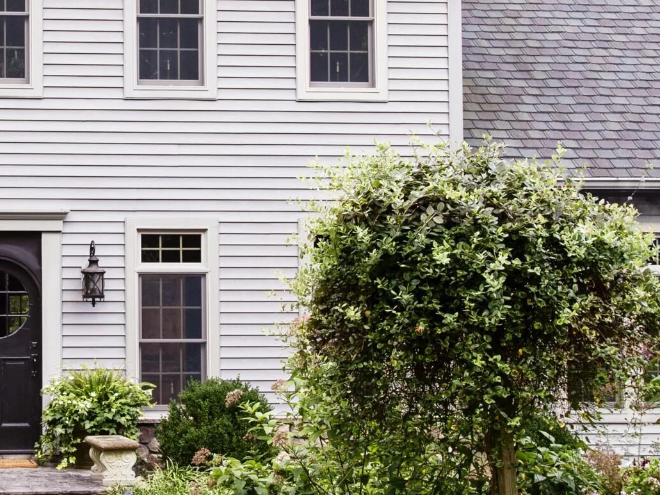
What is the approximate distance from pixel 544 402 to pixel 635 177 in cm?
674

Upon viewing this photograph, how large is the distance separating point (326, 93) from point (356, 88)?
0.31 meters

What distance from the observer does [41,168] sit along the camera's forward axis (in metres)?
12.6

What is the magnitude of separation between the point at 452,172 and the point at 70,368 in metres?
6.06

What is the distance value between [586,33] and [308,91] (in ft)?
13.4

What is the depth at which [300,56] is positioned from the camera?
43.6 ft

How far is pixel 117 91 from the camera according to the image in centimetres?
1284

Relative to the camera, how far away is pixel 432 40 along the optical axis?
13.6 m

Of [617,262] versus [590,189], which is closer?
[617,262]

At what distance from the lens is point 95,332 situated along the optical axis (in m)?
12.7

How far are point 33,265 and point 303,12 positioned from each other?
3.63m

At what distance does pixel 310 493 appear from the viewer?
8.85m

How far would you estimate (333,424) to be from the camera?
25.7 ft

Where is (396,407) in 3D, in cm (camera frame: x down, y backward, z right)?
(87, -757, 35)

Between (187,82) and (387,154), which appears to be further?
(187,82)

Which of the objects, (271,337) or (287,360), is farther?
(271,337)

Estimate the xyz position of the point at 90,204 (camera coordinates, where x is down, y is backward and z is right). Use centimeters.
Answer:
(-41, -1272, -229)

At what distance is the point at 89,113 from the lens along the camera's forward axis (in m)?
12.8

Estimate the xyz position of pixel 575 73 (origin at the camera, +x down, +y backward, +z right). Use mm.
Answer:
(-1896, -15136, 2622)

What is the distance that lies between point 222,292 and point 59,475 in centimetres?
252

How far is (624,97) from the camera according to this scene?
14.9 m
